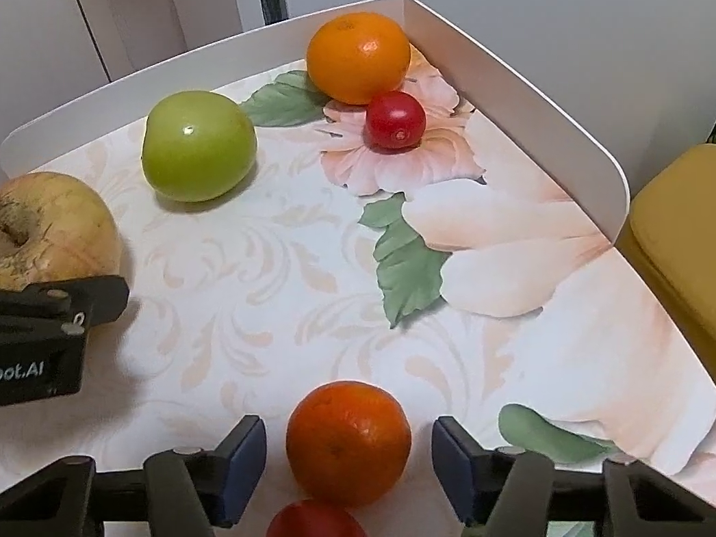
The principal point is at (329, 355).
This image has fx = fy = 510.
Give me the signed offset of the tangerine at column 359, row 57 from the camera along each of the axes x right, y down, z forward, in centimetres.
(0.7, -12.9, 24.4)

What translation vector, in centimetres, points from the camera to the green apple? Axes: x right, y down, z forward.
(-6.3, -6.9, 20.8)

